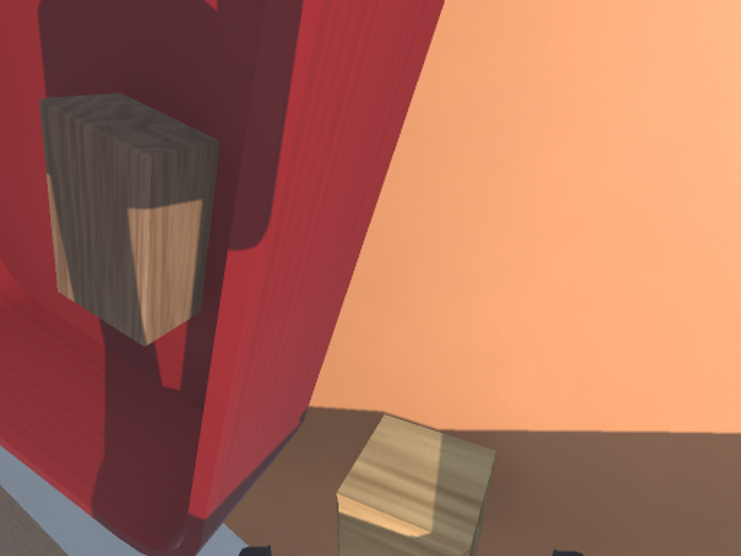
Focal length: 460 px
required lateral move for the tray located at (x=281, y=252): left
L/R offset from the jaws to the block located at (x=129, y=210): 6.5 centimetres left
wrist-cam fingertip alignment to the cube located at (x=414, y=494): 0.1 centimetres right, 1.2 centimetres up
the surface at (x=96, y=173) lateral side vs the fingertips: left
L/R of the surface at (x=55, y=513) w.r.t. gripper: left
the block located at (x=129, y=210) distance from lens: 10.5 centimetres
